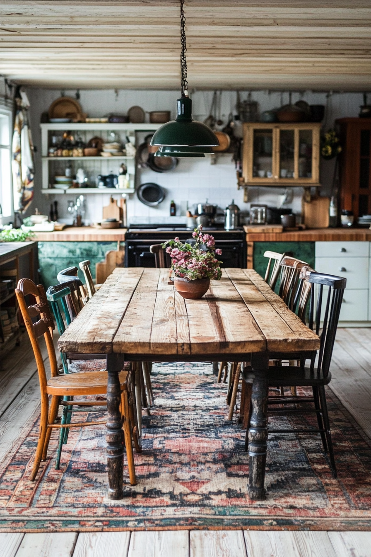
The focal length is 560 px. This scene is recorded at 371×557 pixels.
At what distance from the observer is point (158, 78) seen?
581cm

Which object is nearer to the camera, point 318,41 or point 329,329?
point 329,329

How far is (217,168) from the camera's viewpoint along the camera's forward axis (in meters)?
6.64

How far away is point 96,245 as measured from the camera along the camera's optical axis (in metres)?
6.02

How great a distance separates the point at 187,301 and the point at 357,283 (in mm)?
3137

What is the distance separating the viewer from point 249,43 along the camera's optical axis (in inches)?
166

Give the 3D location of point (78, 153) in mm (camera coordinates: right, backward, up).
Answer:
(-1219, -6395, 1432)

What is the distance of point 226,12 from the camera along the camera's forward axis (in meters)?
3.44

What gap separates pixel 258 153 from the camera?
248 inches

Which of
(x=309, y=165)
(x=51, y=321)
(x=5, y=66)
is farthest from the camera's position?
(x=309, y=165)

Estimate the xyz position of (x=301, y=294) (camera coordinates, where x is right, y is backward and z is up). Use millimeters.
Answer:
(727, -3512, -103)

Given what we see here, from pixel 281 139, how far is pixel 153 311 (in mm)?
3795

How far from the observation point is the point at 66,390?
9.00 feet

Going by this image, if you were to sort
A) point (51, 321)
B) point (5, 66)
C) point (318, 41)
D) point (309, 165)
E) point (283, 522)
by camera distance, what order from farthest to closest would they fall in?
point (309, 165), point (5, 66), point (318, 41), point (51, 321), point (283, 522)

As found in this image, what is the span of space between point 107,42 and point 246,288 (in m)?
2.11

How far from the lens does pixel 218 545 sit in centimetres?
231

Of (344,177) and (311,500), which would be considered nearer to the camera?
(311,500)

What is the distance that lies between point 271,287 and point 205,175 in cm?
297

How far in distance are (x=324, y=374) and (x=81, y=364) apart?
1411 mm

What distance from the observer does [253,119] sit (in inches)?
253

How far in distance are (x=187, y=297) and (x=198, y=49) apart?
7.08 feet

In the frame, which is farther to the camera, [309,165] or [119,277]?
[309,165]

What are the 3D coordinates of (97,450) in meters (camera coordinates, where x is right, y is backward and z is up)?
(-0.49, -3.14, -0.97)
